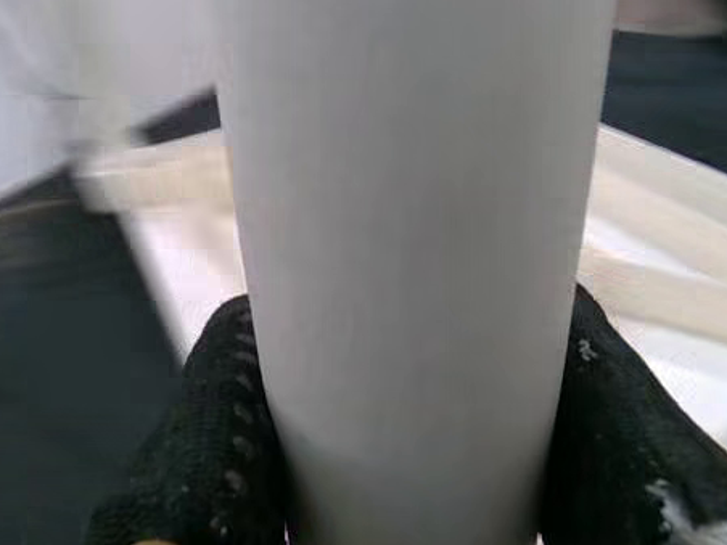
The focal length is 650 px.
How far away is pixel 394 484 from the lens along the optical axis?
0.063 metres

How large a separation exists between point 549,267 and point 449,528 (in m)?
0.029

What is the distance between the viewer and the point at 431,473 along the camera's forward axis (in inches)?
2.46

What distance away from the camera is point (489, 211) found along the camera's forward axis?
54 millimetres

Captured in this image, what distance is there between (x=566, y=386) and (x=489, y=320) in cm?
2.0

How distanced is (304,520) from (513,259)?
0.038 m

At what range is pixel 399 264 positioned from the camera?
0.178ft

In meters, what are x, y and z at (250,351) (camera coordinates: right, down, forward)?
(-0.013, 0.009, 0.072)

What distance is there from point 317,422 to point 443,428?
0.012m

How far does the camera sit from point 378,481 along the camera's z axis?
0.208 feet

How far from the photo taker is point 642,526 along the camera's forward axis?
59 millimetres

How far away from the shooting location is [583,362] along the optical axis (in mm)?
70

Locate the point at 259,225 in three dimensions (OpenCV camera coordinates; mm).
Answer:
(-9, -4, 58)

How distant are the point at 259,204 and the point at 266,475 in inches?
1.10

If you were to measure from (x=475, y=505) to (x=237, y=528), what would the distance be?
24mm

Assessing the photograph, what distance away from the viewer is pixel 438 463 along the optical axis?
62 millimetres

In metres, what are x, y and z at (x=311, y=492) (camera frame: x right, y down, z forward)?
(-0.006, 0.023, 0.069)

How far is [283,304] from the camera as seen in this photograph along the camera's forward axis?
59 mm
